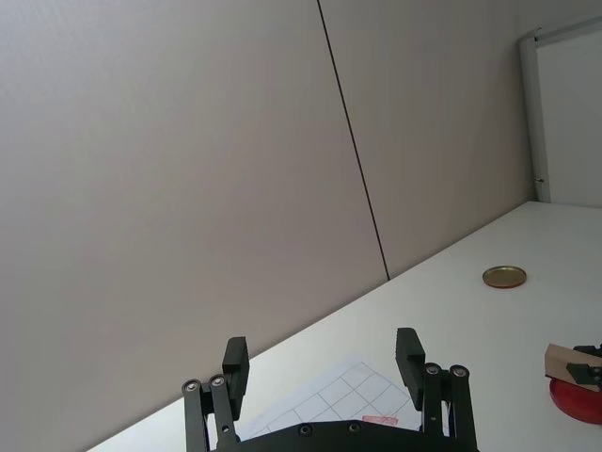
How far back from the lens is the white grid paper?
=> Looking through the camera, the white grid paper is about 449 mm away.
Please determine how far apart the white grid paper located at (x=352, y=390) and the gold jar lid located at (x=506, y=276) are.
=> The straight-line distance between the white grid paper located at (x=352, y=390) and the gold jar lid located at (x=506, y=276) is 325 mm.
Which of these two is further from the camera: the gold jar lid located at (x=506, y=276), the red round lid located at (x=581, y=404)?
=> Ranking the gold jar lid located at (x=506, y=276) and the red round lid located at (x=581, y=404) by depth, the farther comes out as the gold jar lid.
